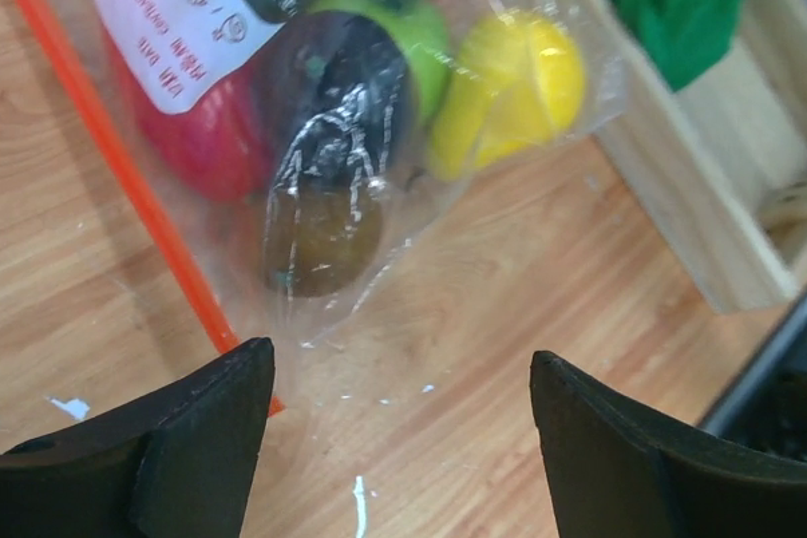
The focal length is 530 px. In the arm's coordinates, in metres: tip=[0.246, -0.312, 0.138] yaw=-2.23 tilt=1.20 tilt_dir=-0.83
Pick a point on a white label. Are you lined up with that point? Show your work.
White label: at (182, 27)
Spot straight below the gripper: (306, 395)
Error right in the picture: about -0.076 m
Error up in the picture: about 0.129 m
Picture right, in the arm's axes = (cos(yaw), sin(yaw)) = (cos(-2.23), sin(-2.23)) = (-0.612, -0.790)
Picture up, in the arm's axes = (-sin(yaw), cos(yaw)) = (0.790, -0.612)
Move = error right * picture right + error up * picture up = -0.076 * (-0.612, -0.790) + 0.129 * (0.790, -0.612) = (0.148, -0.019) m
New position = tip + move = (0.246, -0.312) + (0.148, -0.019) = (0.394, -0.331) m
Distance to move = sqrt(0.148^2 + (-0.019)^2) = 0.149 m
Lined up (within 0.02 m)? 0.149 >= 0.02, so no
